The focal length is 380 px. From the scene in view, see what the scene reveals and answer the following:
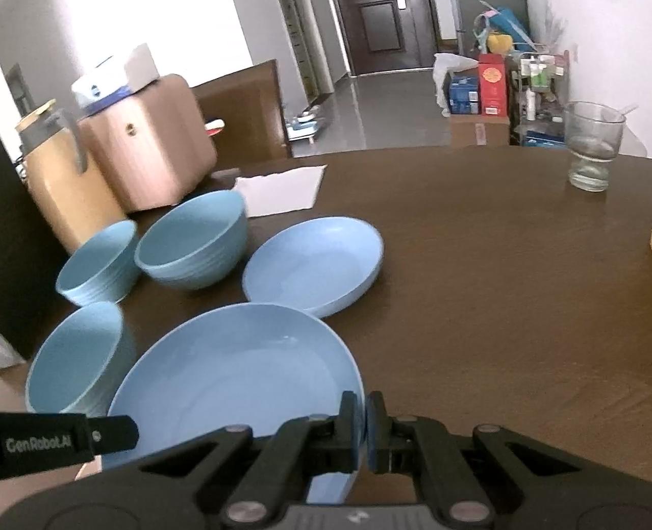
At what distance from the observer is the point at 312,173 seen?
0.61 metres

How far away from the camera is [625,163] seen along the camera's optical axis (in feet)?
1.46

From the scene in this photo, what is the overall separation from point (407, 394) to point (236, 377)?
0.478ft

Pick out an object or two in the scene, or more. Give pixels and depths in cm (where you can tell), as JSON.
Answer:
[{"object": "pink box", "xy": [150, 140], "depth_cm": 57.2}, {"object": "drinking glass", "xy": [594, 145]}, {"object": "tan jug", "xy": [60, 183], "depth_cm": 53.4}, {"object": "large blue plate", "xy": [236, 377], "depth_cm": 18.7}, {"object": "smaller blue plate", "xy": [313, 265], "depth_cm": 41.5}, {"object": "white napkin", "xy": [280, 191], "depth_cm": 59.2}]

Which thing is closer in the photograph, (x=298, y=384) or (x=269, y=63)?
(x=298, y=384)

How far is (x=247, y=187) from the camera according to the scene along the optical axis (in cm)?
63.3

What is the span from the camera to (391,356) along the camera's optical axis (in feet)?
1.00

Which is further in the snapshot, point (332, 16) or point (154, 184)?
point (332, 16)

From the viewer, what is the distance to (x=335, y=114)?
3418mm

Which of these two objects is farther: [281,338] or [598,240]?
[598,240]

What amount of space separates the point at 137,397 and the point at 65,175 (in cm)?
55.7

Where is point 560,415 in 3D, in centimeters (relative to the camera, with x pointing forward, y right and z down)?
(22.0, 16.9, 10.6)

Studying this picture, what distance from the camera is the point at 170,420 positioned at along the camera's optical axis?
17.5 cm

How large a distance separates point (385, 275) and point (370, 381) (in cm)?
12.4

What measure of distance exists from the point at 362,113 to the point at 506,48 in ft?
5.05

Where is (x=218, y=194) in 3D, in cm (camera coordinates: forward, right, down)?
(48.0, -14.1, -9.5)

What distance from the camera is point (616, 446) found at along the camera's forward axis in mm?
185

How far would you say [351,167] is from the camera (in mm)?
593
